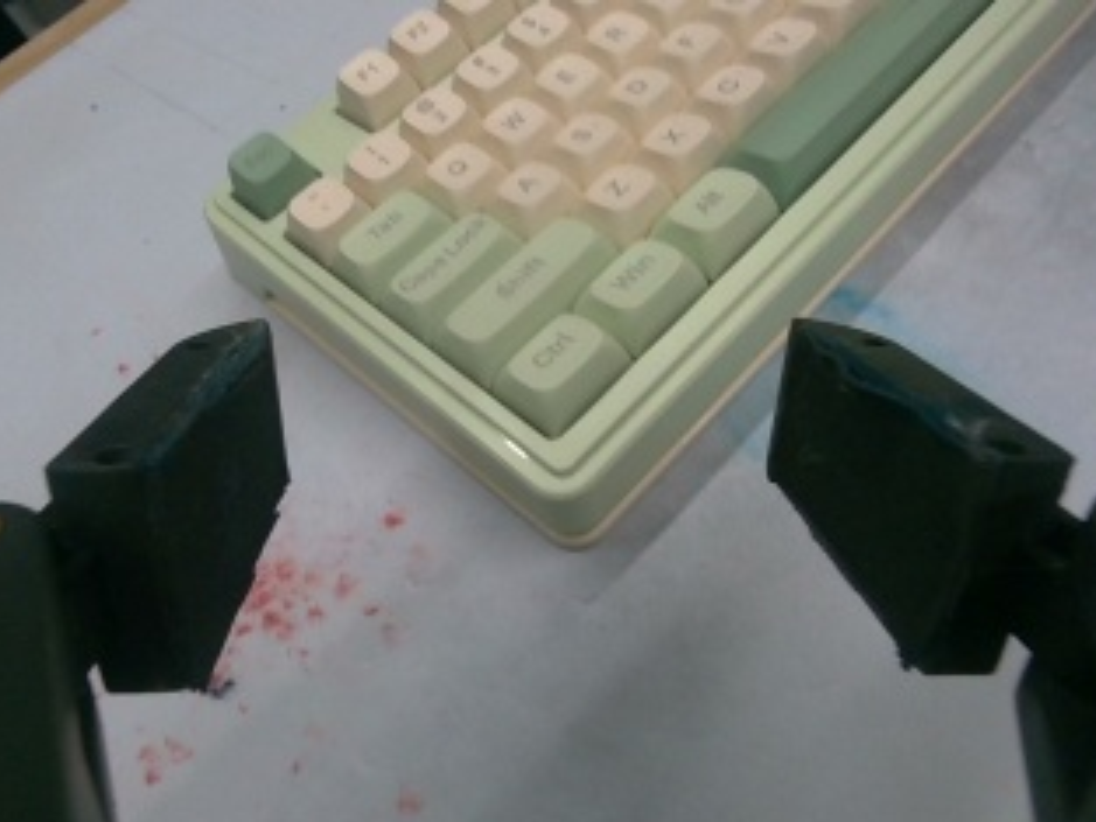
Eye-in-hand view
### From this camera angle, which side of the ctrl key seen at (569, 362) should you search to find the green space bar: right or left?
Right

### If the photo were cut vertically halfway between the green space bar and the ctrl key seen at (569, 362), would the green space bar be on the left or right piece?
Right

### If you rotated this photo by 180 degrees, would the green space bar be the lower of the two, compared with the ctrl key seen at (569, 362)?
Yes

### If you crop this photo from the top edge downward, is the ctrl key seen at (569, 362) the last of the two to be cut away, compared with the green space bar?
Yes

